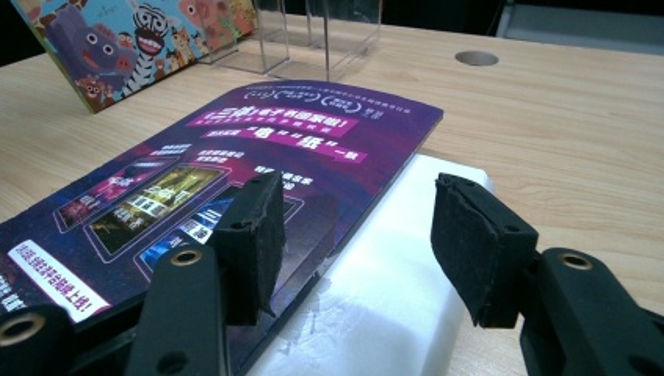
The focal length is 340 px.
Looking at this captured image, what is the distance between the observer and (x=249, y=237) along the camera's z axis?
2.83 inches

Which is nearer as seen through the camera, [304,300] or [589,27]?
[304,300]

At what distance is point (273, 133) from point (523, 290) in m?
0.164

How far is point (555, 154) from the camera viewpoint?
0.845 feet

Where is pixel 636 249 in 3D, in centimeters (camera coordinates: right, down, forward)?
(17.1, 3.5, 18.9)

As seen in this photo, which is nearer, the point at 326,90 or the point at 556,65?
the point at 326,90

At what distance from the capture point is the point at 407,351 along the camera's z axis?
0.378 ft

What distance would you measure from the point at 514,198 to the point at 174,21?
0.396 metres

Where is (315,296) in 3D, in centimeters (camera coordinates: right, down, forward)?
(-0.6, 4.2, 13.1)

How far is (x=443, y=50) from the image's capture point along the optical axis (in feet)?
1.401

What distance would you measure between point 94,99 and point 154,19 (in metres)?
0.111

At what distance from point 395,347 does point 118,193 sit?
6.44 inches

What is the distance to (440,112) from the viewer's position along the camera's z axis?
0.223m

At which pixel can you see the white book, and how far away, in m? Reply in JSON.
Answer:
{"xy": [390, 274], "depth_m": 0.137}

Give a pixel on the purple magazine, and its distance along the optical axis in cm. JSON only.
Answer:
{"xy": [235, 165], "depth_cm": 18.3}

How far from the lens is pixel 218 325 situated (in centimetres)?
5.3

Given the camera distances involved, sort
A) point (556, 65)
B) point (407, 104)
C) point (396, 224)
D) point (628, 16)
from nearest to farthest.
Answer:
point (396, 224)
point (407, 104)
point (556, 65)
point (628, 16)

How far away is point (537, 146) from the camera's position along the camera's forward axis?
26.5 centimetres

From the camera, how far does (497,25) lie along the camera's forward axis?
1.621 metres
